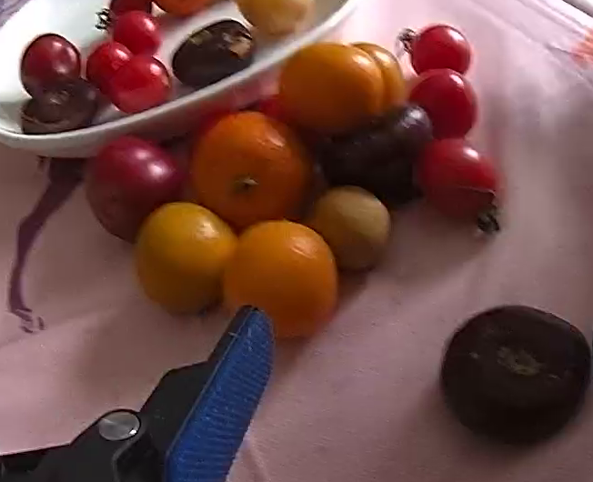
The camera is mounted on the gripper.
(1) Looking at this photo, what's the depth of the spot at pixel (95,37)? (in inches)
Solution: It's roughly 13.7 in from the lens.
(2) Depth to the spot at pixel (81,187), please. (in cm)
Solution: About 25.8 cm from the camera.
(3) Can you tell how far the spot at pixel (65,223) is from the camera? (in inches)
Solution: I'd say 9.6 in.
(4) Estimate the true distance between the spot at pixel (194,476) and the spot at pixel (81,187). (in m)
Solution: Roughly 0.204 m in a straight line.
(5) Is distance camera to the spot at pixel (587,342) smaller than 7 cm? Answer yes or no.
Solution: no
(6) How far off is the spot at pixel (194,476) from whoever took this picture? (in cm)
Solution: About 8.4 cm from the camera.
